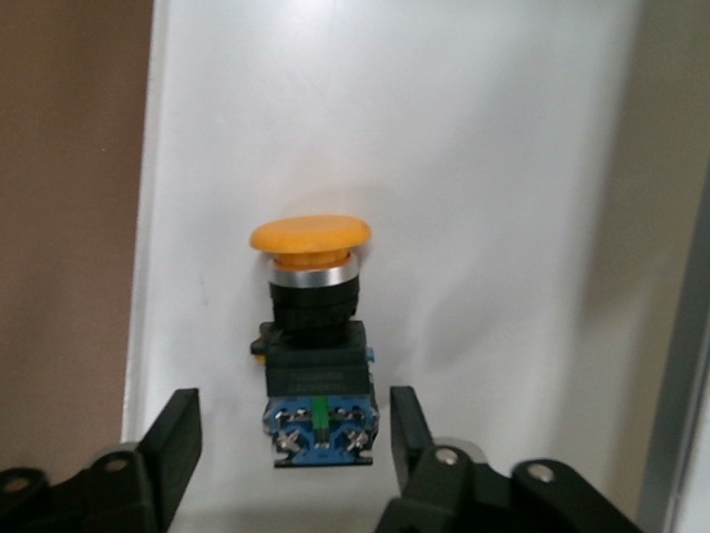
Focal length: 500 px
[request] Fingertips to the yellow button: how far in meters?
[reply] 0.055 metres.
